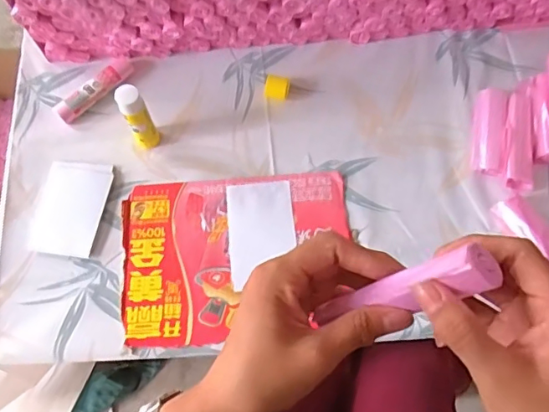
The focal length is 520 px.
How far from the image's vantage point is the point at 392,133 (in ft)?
2.251

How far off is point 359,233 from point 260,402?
370 millimetres

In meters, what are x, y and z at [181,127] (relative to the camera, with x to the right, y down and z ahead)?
(-0.127, -0.106, 0.703)

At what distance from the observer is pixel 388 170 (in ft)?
2.197

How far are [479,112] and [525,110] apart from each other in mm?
57

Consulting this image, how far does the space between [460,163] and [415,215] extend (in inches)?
3.66

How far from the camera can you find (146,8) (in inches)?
25.80

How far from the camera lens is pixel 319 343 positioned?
294 millimetres

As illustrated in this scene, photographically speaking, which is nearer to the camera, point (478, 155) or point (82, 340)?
point (82, 340)

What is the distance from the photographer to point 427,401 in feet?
1.765

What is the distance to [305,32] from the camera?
72.4 cm

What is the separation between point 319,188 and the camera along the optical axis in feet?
2.151

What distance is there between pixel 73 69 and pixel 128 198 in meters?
0.231

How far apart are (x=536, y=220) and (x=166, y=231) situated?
445mm

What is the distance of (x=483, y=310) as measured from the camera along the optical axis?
12.86 inches

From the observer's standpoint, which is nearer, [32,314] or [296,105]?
[32,314]

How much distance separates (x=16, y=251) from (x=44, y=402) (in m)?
0.299

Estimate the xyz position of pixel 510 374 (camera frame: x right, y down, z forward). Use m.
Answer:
(0.121, 0.087, 0.266)

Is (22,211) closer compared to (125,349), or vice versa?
(125,349)

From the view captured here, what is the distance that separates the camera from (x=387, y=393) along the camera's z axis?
1.864 feet

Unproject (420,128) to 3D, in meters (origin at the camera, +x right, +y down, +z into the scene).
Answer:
(0.194, -0.103, 0.689)
